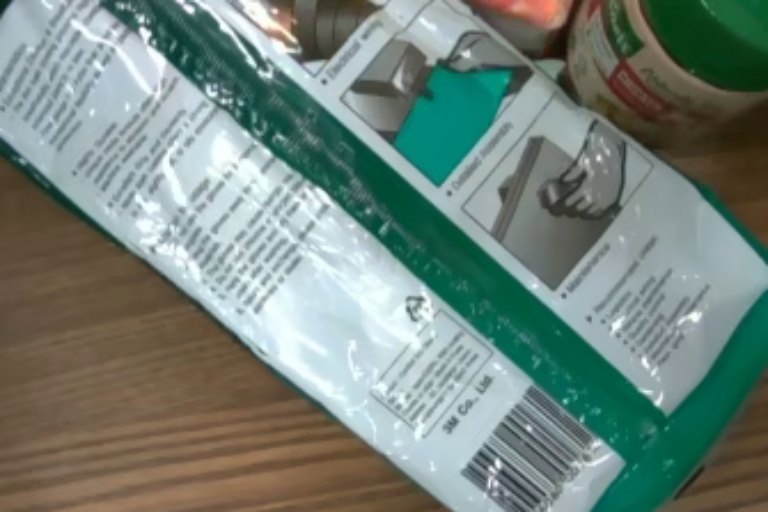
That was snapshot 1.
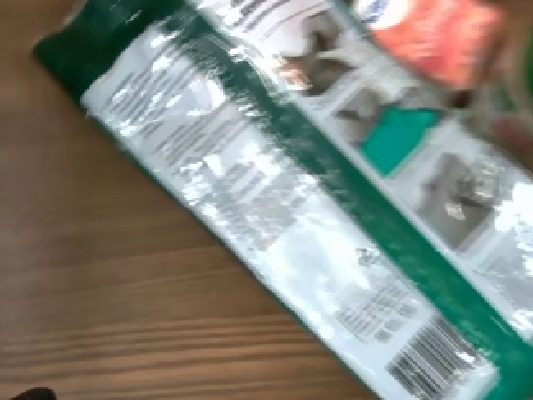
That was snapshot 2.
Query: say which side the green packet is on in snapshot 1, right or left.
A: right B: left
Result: B
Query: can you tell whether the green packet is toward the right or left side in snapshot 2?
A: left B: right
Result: B
